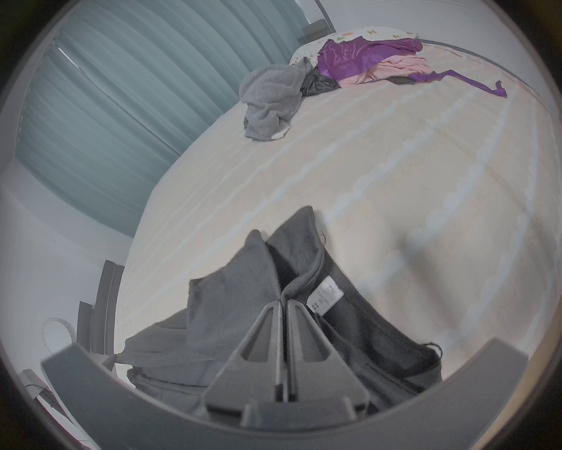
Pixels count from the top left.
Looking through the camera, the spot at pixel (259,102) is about 25 cm away.
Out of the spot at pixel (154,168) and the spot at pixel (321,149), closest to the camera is the spot at pixel (321,149).
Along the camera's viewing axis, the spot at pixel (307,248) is 14 cm out.
